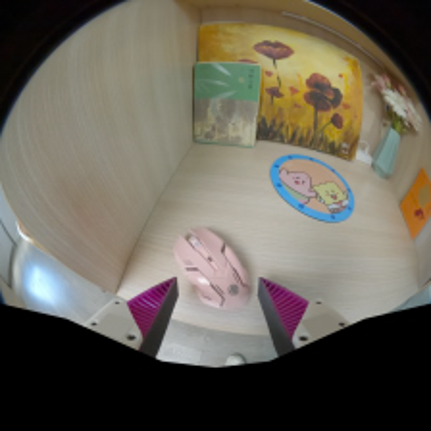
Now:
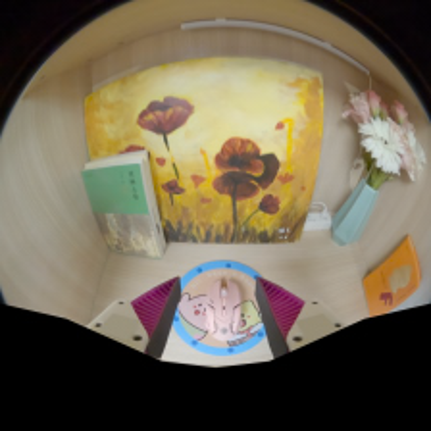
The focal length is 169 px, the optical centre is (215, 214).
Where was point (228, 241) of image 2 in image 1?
[307, 144]
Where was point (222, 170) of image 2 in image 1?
[309, 88]
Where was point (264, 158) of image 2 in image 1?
[333, 90]
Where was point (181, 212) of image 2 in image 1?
[277, 112]
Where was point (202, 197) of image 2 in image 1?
[295, 103]
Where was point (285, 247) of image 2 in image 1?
[345, 162]
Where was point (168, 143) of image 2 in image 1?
[276, 64]
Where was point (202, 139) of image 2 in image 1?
[299, 68]
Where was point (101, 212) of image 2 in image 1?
[205, 98]
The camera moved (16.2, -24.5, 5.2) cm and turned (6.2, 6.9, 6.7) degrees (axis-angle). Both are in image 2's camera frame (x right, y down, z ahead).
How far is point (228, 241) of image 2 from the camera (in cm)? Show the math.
Same point in image 1: (307, 144)
Lens distortion: too large to triangulate
Estimated depth ≈ 40.2 cm
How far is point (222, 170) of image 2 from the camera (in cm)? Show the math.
Same point in image 1: (309, 88)
Lens distortion: too large to triangulate
Estimated depth ≈ 30.2 cm
